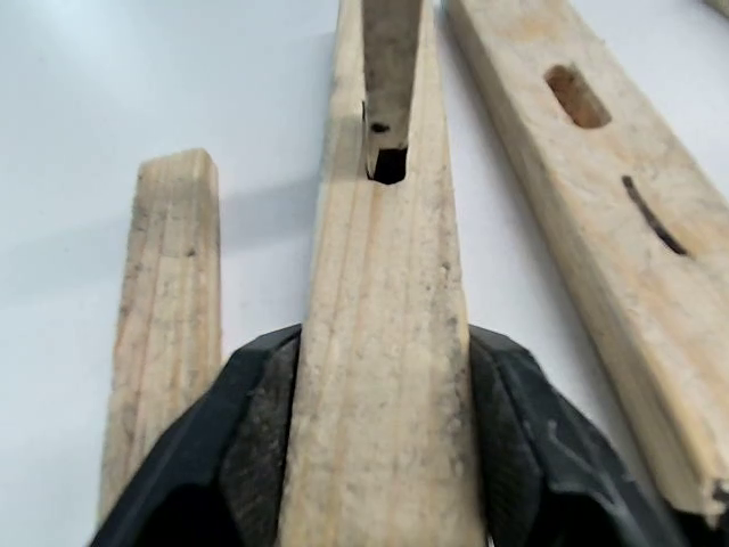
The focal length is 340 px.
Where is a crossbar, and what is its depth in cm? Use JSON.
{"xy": [392, 45], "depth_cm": 6.4}
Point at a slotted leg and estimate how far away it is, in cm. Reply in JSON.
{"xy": [591, 184], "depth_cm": 9.8}
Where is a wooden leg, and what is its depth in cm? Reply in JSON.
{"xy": [382, 285], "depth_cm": 8.7}
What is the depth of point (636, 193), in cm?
9.5
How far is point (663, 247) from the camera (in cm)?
8.7
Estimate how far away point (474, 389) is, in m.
0.078
